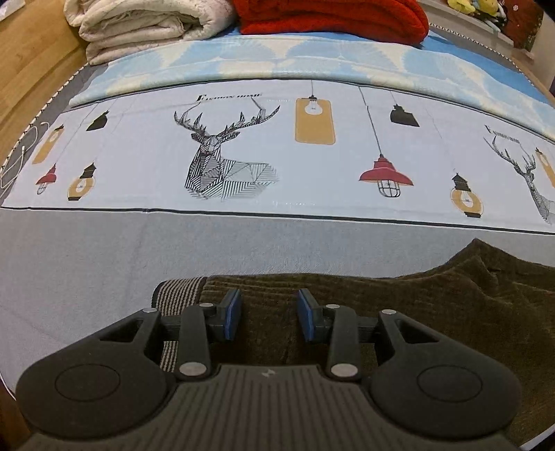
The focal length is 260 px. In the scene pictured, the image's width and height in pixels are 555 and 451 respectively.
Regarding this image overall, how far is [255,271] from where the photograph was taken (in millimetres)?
267

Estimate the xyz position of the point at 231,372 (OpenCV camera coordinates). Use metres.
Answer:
(-0.010, 0.037, 0.060)

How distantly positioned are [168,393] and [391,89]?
0.575 meters

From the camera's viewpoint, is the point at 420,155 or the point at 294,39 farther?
the point at 294,39

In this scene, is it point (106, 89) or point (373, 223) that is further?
point (106, 89)

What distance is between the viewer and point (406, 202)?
30.0 centimetres

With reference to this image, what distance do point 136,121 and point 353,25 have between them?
2.056 ft

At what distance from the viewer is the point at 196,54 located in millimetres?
527

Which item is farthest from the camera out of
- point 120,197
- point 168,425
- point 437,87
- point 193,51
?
point 193,51

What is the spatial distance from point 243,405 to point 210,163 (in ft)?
1.090

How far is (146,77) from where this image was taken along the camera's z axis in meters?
0.489

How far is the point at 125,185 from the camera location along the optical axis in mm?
334

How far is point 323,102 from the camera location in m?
0.403

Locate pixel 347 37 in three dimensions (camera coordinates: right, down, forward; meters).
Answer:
(0.213, -0.539, 0.545)

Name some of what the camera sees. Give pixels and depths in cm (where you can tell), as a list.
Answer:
- bed sheet [242, 166]: 33.7 cm
- folded cream blanket [145, 27]: 53.0 cm
- red knit [330, 17]: 51.7 cm
- striped waistband [177, 295]

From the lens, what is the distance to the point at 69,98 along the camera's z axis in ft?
1.691

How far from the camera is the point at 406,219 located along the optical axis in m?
0.288

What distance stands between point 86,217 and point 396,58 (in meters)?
0.757
